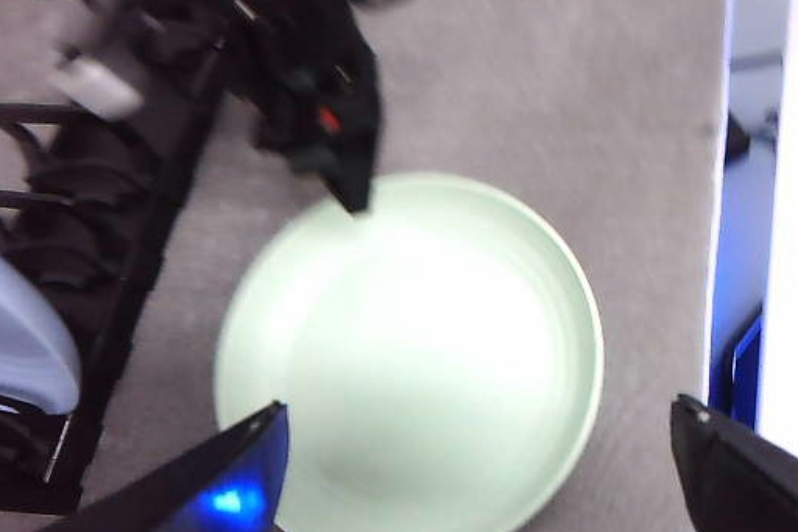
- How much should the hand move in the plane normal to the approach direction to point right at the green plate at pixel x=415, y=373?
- You'd move 1.4 in to the left and 4.2 in down.
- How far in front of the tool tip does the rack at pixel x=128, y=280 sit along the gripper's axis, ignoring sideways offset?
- 11.5 in.
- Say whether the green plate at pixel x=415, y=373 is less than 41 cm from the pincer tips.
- yes
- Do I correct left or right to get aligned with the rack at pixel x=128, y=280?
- I'd say left.
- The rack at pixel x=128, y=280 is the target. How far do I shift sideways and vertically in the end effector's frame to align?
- Aligning the claw with the rack at pixel x=128, y=280 in gripper coordinates takes 8.5 in to the left and 3.2 in down.
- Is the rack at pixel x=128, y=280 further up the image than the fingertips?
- Yes.
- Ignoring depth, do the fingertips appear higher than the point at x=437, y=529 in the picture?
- Yes.
